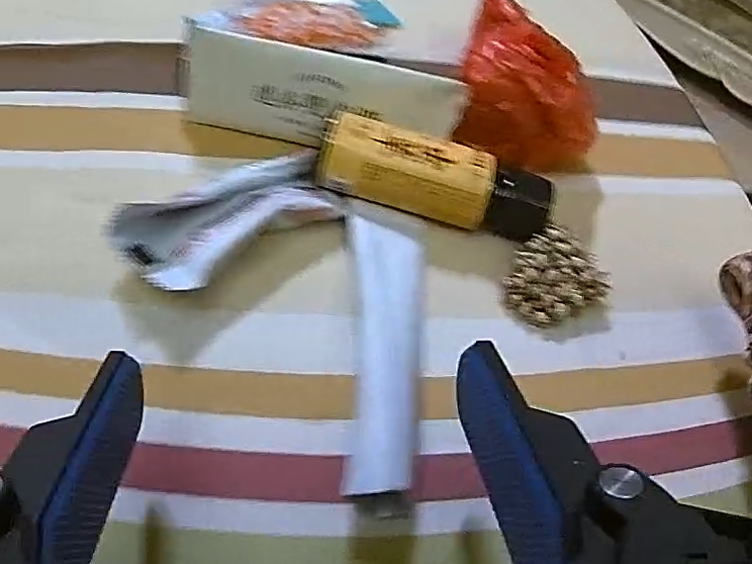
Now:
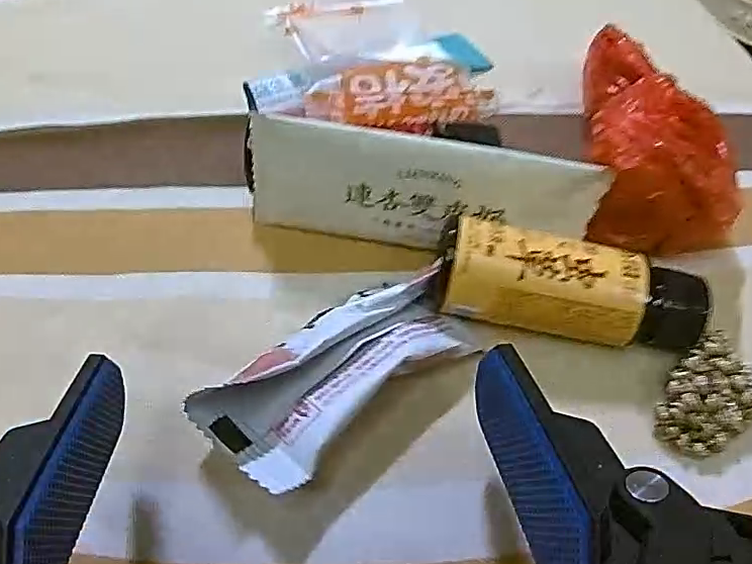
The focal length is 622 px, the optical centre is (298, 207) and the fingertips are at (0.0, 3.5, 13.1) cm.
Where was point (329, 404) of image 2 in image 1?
[220, 233]
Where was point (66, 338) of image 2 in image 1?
[24, 195]
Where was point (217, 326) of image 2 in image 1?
[144, 189]
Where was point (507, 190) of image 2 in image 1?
[382, 94]
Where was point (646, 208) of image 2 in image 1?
[501, 121]
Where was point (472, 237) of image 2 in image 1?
[347, 123]
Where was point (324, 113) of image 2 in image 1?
[242, 30]
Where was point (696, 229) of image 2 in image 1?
[548, 145]
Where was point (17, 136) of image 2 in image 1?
[0, 51]
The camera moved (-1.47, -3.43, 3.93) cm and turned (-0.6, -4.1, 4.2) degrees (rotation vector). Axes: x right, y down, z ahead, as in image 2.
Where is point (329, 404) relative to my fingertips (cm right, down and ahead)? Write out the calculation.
Match in image 1: (220, 233)
Lens distortion: small
Corrected for the turn = (220, 233) rotated by (0.6, 4.1, -4.2) degrees = (267, 230)
Shift in y = 230 - 404 = -174 px
Pixels from centre = 230 - 207 = 23 px
Depth = (focal length · move down - pixels from centre · move ahead) / shift = (622 · (-3.43) - 23 · 3.93) / (-174) = (-2133.46 - 90.39) / (-174) = -2223.85 / (-174) = 12.8 cm
Right of the camera ≈ 0.7 cm
Down from the camera ≈ 4.2 cm
Offset = (right, down, depth) - fingertips = (0.7, 4.2, 12.8) - (0.0, 3.5, 13.1) = (0.7, 0.7, -0.3) cm
Is that point where the fingertips would close? yes
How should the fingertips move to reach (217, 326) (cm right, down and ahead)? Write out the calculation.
Match in image 1: (144, 189)
Lens distortion: small
Corrected for the turn = (144, 189) rotated by (0.6, 4.1, -4.2) degrees = (189, 192)
Shift in y = 192 - 326 = -134 px
Pixels from centre = 192 - 207 = -15 px
Depth = (focal length · move down - pixels from centre · move ahead) / shift = (622 · (-3.43) - (-15) · 3.93) / (-134) = (-2133.46 - (-58.95)) / (-134) = -2074.51 / (-134) = 15.5 cm
Right of the camera = (x - centre x) · depth / focal length = (217 - 298) · 15.5 / 622 = -2.0 cm
Down from the camera = (y - centre y) · depth / focal length = (326 - 207) · 15.5 / 622 = 3.0 cm
Offset = (right, down, depth) - fingertips = (-2.0, 3.0, 15.5) - (0.0, 3.5, 13.1) = (-2.0, -0.5, 2.4) cm
Is that point where the fingertips would close? no
